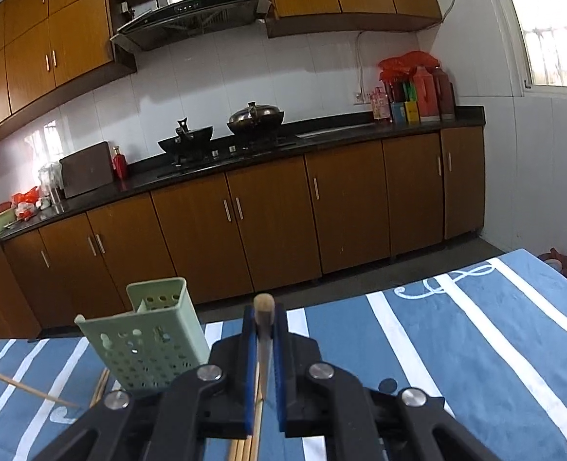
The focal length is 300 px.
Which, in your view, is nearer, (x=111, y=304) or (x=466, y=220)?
(x=111, y=304)

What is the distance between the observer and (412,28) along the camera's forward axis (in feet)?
5.273

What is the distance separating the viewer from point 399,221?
1557 mm

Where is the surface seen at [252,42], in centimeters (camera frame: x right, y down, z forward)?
(-17.6, -120.1, 163.1)

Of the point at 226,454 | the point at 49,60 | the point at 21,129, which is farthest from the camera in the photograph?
the point at 21,129

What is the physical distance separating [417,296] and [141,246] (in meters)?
1.326

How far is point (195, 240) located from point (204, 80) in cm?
102.8

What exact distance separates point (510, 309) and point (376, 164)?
1181mm

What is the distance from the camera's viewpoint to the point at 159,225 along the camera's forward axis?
1365 millimetres

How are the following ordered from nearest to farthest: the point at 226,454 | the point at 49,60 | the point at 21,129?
the point at 226,454, the point at 49,60, the point at 21,129

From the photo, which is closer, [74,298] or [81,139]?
[74,298]

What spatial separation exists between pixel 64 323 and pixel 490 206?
2810 mm

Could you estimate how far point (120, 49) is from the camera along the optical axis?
50.88 inches

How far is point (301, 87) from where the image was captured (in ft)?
5.806

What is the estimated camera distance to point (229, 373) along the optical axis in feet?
0.261

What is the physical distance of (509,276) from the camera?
411 mm

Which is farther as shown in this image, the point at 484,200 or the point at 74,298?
the point at 484,200

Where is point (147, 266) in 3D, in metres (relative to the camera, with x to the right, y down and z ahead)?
(-0.701, 0.183, 1.423)

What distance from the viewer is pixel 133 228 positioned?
1345 millimetres

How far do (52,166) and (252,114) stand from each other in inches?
56.21

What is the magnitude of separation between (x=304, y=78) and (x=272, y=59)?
236 millimetres

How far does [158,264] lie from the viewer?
1430 millimetres

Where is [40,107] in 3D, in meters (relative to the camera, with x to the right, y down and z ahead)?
(-1.568, -0.831, 1.345)
